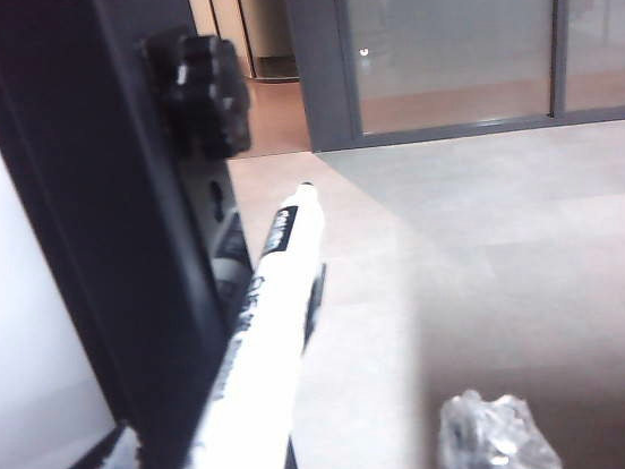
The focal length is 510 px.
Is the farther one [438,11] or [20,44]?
[438,11]

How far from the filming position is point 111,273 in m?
0.097

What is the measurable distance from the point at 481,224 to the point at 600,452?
1018 millimetres

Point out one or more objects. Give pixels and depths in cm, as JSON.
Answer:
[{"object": "black knob", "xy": [202, 86], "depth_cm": 8.8}, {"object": "marker pen", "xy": [270, 309], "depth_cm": 10.9}]

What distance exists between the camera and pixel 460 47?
2.620m

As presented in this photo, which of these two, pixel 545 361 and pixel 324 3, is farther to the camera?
pixel 324 3

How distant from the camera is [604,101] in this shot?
263.4 cm

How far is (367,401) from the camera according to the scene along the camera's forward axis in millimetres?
1279

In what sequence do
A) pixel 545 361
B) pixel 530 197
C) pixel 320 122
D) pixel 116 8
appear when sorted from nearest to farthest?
pixel 116 8, pixel 545 361, pixel 530 197, pixel 320 122

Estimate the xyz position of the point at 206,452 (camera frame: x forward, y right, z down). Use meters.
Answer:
(0.081, -0.016, 0.033)

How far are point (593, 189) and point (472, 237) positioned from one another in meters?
0.609

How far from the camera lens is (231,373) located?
0.094 metres

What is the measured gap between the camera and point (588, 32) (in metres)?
2.490

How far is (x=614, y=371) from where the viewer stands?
122.9 cm

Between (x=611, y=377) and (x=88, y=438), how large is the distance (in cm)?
135.1

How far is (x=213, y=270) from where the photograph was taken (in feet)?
0.343

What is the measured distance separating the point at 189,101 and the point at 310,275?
0.055 metres

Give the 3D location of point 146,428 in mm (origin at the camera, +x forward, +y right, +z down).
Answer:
(116, -36, 42)
